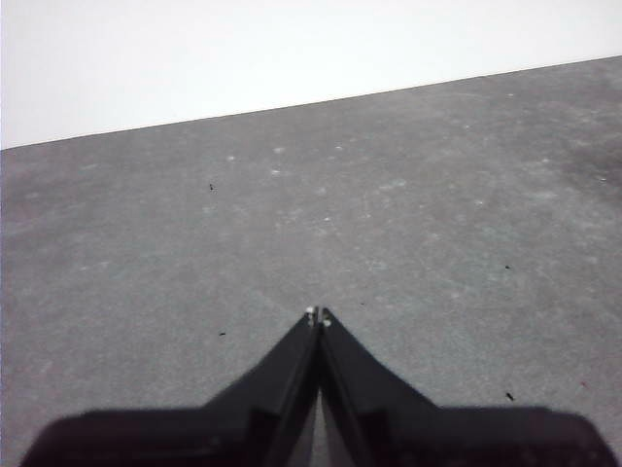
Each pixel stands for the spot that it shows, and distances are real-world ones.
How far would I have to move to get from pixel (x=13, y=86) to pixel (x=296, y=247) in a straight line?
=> 54.7cm
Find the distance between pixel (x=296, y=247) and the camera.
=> 39.2cm
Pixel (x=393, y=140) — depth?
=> 59.3cm
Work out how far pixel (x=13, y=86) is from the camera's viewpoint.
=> 64.6cm
